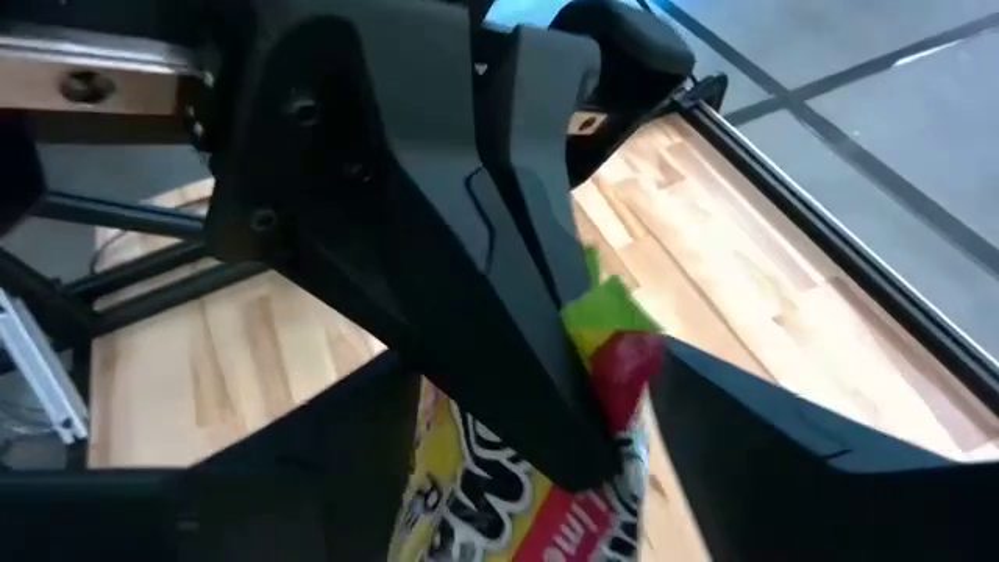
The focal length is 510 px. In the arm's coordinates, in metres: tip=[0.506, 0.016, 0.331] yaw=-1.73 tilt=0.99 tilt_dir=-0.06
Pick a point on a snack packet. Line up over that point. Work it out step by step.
Snack packet: pixel (531, 500)
Going straight down, the gripper lands at: (546, 365)
Gap right in the image ~ -0.003 m
Gap up in the image ~ -0.029 m
Image right, in the arm's axes = (cos(yaw), sin(yaw)) = (cos(-1.73), sin(-1.73)) = (-0.159, -0.987)
Image up, in the arm's axes = (-sin(yaw), cos(yaw)) = (0.987, -0.159)
Move = gap right * image right + gap up * image up = -0.003 * (-0.159, -0.987) + (-0.029) * (0.987, -0.159) = (-0.028, 0.008) m
Target = tip + move = (0.506, 0.016) + (-0.028, 0.008) = (0.478, 0.024) m
Distance to move = sqrt((-0.028)**2 + 0.008**2) = 0.029 m
Already lined up (within 0.02 m)? 0.029 >= 0.02, so no
